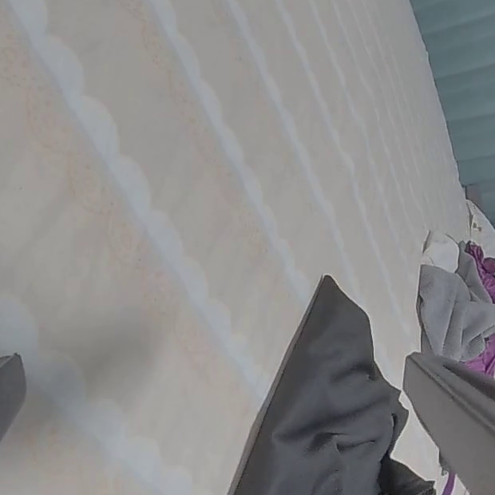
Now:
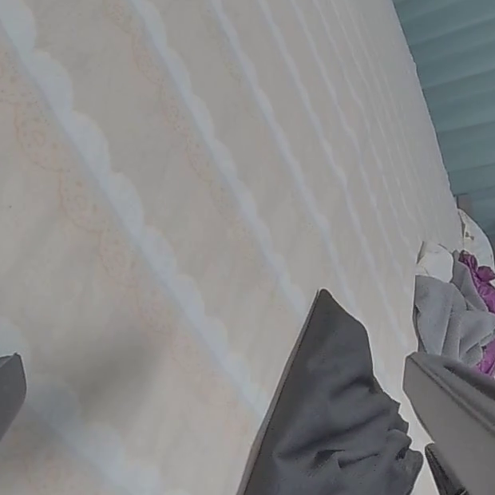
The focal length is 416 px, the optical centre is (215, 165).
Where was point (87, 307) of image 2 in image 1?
[94, 287]
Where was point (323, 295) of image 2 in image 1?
[327, 281]
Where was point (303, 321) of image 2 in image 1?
[306, 306]
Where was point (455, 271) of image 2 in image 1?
[461, 262]
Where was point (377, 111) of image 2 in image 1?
[387, 99]
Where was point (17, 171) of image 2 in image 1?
[28, 153]
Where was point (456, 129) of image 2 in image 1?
[467, 119]
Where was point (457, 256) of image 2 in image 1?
[464, 247]
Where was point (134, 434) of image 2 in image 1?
[137, 411]
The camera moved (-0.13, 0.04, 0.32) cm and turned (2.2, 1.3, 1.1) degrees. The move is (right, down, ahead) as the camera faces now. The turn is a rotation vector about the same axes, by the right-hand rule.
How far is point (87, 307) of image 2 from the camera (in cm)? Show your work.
Same point in image 1: (94, 287)
Lens distortion: too large to triangulate
Estimated depth ≈ 14.6 cm
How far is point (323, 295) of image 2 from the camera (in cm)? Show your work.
Same point in image 1: (327, 281)
Lens distortion: too large to triangulate
Estimated depth ≈ 29.7 cm
